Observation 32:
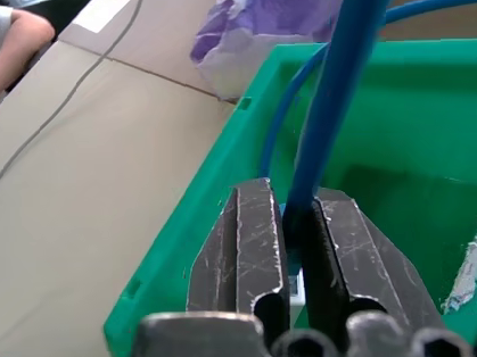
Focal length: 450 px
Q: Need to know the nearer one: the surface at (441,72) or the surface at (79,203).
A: the surface at (441,72)
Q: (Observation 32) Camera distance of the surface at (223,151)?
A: about 7.6 in
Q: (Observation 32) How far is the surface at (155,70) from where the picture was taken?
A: about 17.6 in
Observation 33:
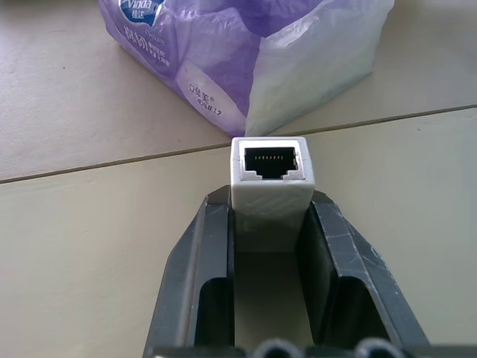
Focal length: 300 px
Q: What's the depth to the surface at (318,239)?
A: about 2.7 in
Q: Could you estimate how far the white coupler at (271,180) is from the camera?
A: about 2.7 in
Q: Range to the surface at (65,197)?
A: about 4.2 in
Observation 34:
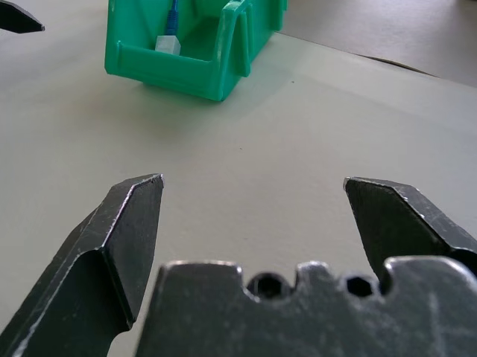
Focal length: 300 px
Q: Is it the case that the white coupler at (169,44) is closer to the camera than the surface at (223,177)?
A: no
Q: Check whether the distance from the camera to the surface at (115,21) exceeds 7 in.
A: yes
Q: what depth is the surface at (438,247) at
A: about 2.4 in
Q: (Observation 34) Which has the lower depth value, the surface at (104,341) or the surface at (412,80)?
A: the surface at (104,341)
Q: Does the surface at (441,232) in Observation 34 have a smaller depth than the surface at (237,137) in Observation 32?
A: yes
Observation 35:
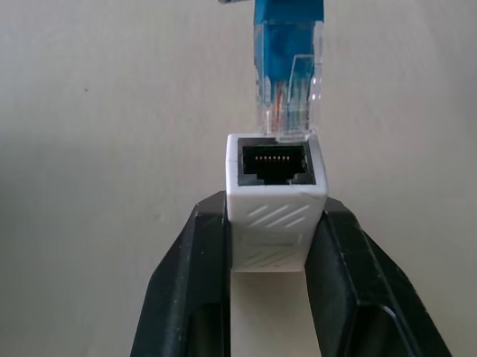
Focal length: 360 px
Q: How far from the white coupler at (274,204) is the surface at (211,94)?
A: about 2.3 in
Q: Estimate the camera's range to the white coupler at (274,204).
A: about 3.0 in
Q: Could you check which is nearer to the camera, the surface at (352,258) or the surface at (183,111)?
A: the surface at (352,258)
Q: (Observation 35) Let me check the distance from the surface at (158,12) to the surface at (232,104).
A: about 1.9 in
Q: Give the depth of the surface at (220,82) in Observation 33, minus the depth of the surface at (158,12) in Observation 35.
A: -1.0 in
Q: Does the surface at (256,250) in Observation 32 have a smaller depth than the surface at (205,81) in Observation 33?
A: yes
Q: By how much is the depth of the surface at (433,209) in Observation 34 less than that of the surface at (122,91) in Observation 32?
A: 15.7 in
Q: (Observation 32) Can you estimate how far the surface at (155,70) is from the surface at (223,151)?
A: about 11.0 in
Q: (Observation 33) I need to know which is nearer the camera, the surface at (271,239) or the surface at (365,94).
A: the surface at (271,239)
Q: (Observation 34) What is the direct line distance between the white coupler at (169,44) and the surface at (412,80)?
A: about 9.0 in
